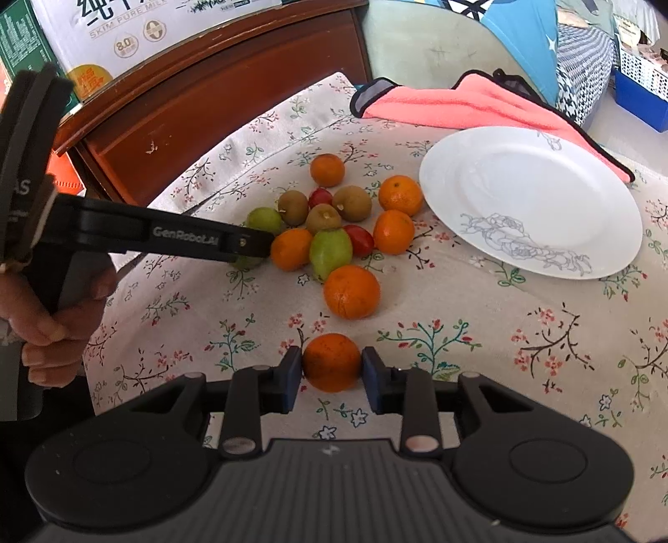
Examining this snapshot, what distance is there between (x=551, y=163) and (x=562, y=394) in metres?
0.219

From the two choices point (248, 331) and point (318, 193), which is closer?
point (248, 331)

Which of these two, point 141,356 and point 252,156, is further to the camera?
point 252,156

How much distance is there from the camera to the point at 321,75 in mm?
399

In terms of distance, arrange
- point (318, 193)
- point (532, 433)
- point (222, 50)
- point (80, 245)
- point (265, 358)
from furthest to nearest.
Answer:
point (222, 50) → point (318, 193) → point (265, 358) → point (80, 245) → point (532, 433)

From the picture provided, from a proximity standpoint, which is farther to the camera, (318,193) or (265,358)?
(318,193)

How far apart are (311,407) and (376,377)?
7.6 cm

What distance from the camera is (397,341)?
6.84 inches

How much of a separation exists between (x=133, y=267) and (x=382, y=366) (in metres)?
0.303

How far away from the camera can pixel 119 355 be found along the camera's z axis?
22.0 cm

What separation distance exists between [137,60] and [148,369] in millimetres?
334

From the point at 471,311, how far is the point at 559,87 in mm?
401

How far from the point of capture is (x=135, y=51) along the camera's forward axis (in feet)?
0.751

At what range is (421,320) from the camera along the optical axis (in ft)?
0.581

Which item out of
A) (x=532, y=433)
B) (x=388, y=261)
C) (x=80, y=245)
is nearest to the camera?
(x=532, y=433)

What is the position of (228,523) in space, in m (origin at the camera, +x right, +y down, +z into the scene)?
(-0.016, 0.038, 0.035)

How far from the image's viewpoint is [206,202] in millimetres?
330

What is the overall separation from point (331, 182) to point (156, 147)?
22.1 centimetres

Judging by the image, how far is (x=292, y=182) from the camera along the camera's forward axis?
0.297 m

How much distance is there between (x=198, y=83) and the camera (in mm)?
292

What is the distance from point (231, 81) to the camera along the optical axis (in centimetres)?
31.8

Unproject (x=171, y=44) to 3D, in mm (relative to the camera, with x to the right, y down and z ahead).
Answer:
(-193, -289, 258)

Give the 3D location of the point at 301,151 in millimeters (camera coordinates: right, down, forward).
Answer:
(-33, -152, 341)
